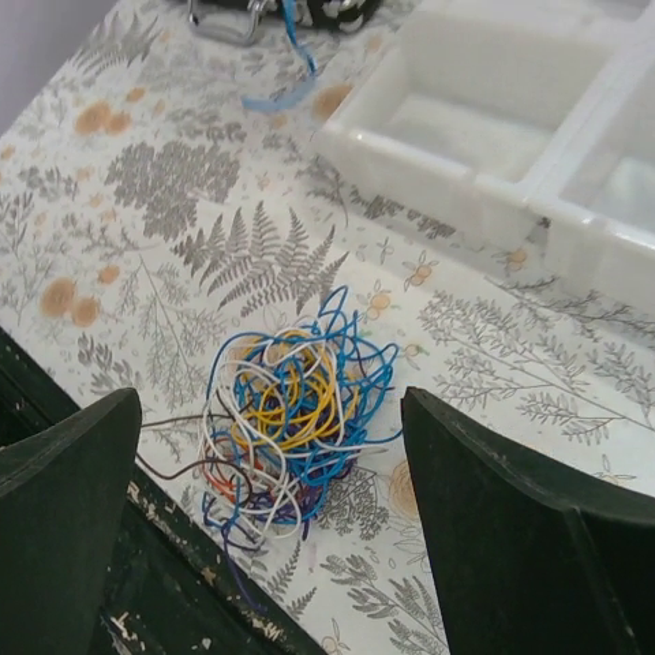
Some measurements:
Operator: What's the left-right separation from the fingertips to the white tray @ (506, 115)? Tell me briefly.
Robot: Looks like 17.2 centimetres to the right.
Operator: I need the approach-axis distance from the fingertips to the white tray @ (506, 115). Tell me briefly.
Robot: About 29.6 centimetres.
